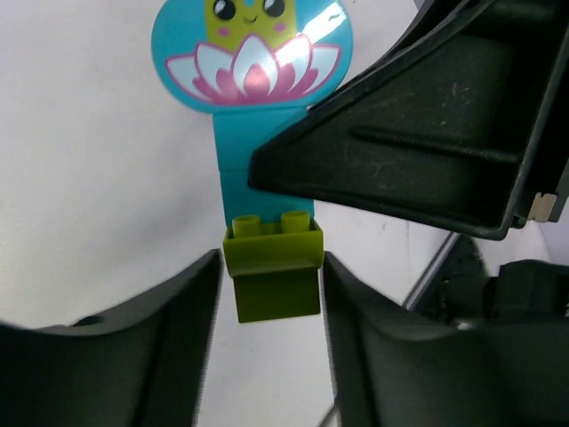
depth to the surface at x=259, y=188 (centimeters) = 11
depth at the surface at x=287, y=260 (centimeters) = 12
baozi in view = No.
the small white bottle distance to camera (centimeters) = No small white bottle in view.
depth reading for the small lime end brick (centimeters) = 12
